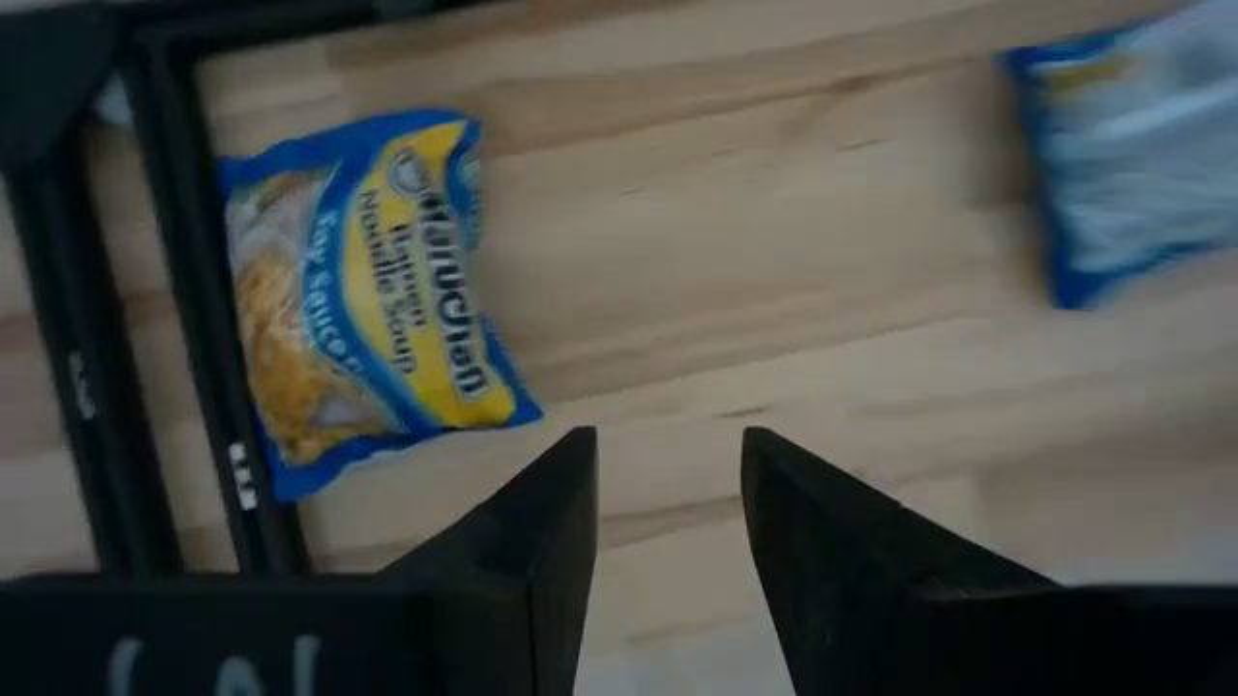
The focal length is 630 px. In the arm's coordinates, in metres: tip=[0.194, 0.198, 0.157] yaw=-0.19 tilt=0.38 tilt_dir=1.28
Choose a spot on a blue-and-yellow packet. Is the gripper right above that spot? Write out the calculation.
Blue-and-yellow packet: pixel (370, 298)
Where the gripper would land: (631, 407)
Error right in the picture ≈ -0.100 m
Error up in the picture ≈ 0.044 m
Picture right, in the arm's axes = (cos(yaw), sin(yaw)) = (cos(-0.19), sin(-0.19)) = (0.982, -0.189)
Picture up, in the arm's axes = (-sin(yaw), cos(yaw)) = (0.189, 0.982)
Move = error right × picture right + error up × picture up = -0.100 × (0.982, -0.189) + 0.044 × (0.189, 0.982) = (-0.090, 0.062) m
New position = tip + move = (0.194, 0.198) + (-0.090, 0.062) = (0.104, 0.260) m
Distance to move = √((-0.090)² + 0.062²) = 0.109 m
Lined up (within 0.02 m)? 0.109 ≥ 0.02, so no
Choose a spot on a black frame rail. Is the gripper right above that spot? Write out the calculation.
Black frame rail: pixel (217, 368)
Where the gripper would land: (631, 407)
Error right in the picture ≈ -0.178 m
Error up in the picture ≈ 0.018 m
Picture right, in the arm's axes = (cos(yaw), sin(yaw)) = (cos(-0.19), sin(-0.19)) = (0.982, -0.189)
Picture up, in the arm's axes = (-sin(yaw), cos(yaw)) = (0.189, 0.982)
Move = error right × picture right + error up × picture up = -0.178 × (0.982, -0.189) + 0.018 × (0.189, 0.982) = (-0.171, 0.051) m
New position = tip + move = (0.194, 0.198) + (-0.171, 0.051) = (0.023, 0.249) m
Distance to move = √((-0.171)² + 0.051²) = 0.178 m
Lined up (within 0.02 m)? 0.178 ≥ 0.02, so no
